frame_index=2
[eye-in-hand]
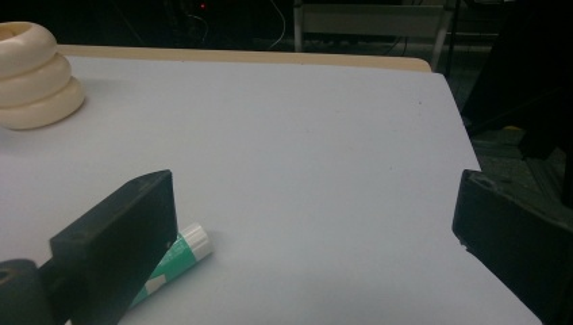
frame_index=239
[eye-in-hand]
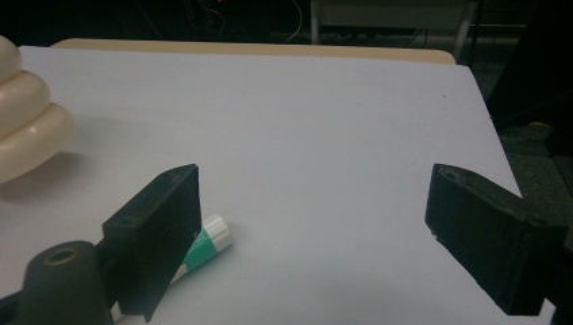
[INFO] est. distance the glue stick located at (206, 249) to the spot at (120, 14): 1.69 m
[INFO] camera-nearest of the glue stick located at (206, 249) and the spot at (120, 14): the glue stick located at (206, 249)
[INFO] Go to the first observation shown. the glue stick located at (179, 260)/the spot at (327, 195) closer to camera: the glue stick located at (179, 260)
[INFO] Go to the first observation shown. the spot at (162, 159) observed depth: 0.30 m
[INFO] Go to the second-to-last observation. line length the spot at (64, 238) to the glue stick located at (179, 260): 0.15 m
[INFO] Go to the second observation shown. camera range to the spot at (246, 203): 0.25 m
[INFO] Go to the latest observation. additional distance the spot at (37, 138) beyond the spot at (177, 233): 0.16 m
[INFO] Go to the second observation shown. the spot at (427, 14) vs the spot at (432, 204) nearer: the spot at (432, 204)
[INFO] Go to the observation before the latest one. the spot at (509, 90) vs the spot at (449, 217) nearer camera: the spot at (449, 217)
